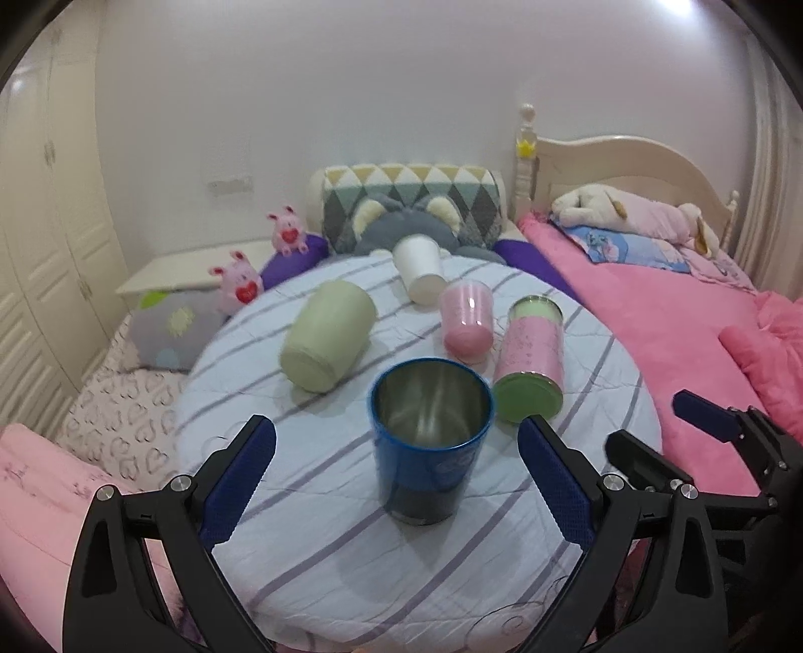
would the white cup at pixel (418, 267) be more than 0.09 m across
no
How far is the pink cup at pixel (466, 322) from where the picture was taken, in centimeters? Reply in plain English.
The distance from the camera to the pink cup at pixel (466, 322) is 30.3 cm.
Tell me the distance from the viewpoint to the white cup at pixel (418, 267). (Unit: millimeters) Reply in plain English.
The z-distance from the camera to the white cup at pixel (418, 267) is 398 mm.
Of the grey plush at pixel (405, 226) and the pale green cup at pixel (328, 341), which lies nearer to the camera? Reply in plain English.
The nearer to the camera, of the grey plush at pixel (405, 226) and the pale green cup at pixel (328, 341), is the pale green cup.
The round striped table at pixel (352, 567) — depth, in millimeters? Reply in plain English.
The estimated depth of the round striped table at pixel (352, 567) from the camera is 160 mm.
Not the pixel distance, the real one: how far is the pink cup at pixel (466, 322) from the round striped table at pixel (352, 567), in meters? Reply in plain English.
distance from the pink cup at pixel (466, 322) to the round striped table at pixel (352, 567) is roughly 0.241 m
